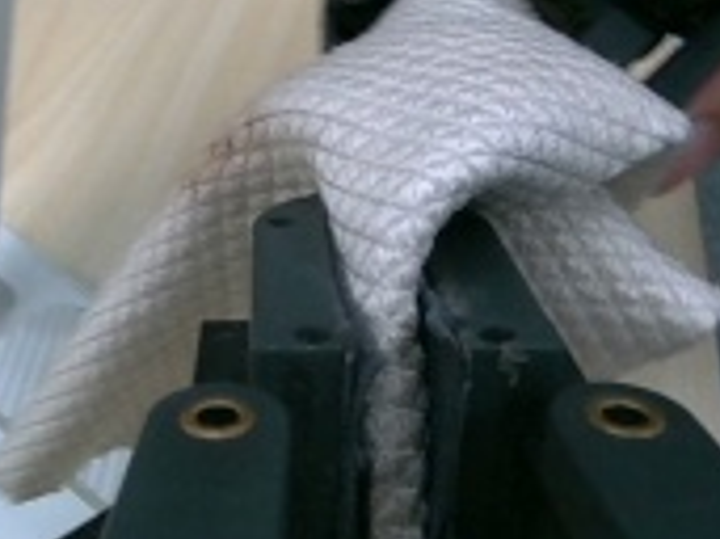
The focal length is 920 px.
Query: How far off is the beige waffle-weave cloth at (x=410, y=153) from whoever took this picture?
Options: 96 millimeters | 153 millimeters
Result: 96 millimeters
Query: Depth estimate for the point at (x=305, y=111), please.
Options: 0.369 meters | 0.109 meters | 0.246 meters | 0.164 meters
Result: 0.109 meters
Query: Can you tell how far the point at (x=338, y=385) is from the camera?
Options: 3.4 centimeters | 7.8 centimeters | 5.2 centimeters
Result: 7.8 centimeters
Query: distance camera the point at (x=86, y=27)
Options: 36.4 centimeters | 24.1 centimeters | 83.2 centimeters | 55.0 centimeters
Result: 36.4 centimeters
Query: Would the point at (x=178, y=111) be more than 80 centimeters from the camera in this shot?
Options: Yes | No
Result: No
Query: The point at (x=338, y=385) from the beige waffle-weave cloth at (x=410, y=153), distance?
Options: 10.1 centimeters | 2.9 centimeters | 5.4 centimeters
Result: 2.9 centimeters
